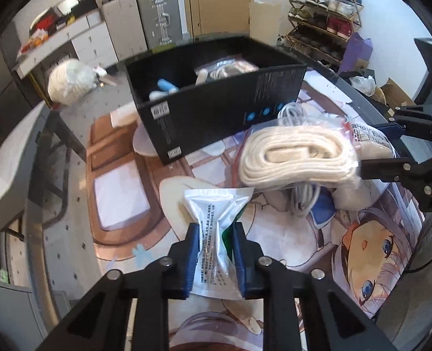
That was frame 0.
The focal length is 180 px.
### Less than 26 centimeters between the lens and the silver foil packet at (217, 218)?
yes

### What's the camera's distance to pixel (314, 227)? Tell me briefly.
It's about 13.1 centimeters away.

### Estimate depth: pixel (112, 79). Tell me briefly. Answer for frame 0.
About 29.4 centimeters from the camera.

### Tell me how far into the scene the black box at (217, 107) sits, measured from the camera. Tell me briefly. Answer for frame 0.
About 14.1 centimeters from the camera.

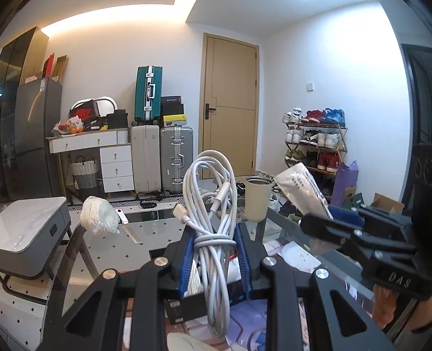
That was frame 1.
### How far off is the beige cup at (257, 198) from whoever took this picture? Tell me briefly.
The depth is 49.6 centimeters.

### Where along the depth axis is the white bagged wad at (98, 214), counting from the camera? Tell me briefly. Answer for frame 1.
Close to 36.9 centimeters.

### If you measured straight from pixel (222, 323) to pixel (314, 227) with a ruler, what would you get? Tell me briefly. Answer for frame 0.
Just about 11.1 centimeters.

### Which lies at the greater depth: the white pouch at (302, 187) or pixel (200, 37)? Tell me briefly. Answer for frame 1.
Probably pixel (200, 37).

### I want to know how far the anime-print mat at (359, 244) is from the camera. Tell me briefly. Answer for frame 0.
Roughly 11.8 centimeters from the viewpoint.

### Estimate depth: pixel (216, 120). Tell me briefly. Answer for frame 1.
229.2 centimeters or so.

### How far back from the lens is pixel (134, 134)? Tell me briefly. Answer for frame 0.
19.1 centimeters from the camera.

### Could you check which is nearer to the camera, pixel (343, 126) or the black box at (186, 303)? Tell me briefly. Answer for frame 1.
The closer one is the black box at (186, 303).

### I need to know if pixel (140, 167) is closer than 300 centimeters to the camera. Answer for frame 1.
yes

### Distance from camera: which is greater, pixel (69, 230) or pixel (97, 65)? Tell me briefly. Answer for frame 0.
My answer is pixel (97, 65).

